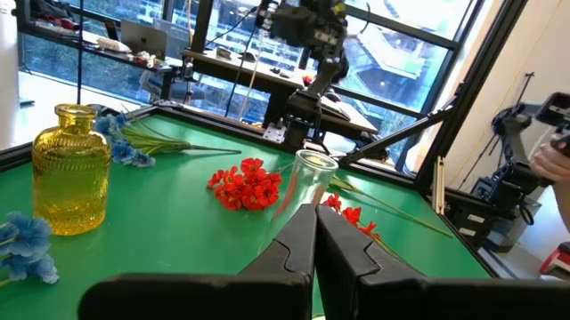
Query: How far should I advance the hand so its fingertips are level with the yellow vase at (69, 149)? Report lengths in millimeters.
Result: 171
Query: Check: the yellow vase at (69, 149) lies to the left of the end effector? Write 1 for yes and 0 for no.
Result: 1
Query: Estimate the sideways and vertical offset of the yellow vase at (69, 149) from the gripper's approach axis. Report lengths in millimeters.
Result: left by 224 and down by 27
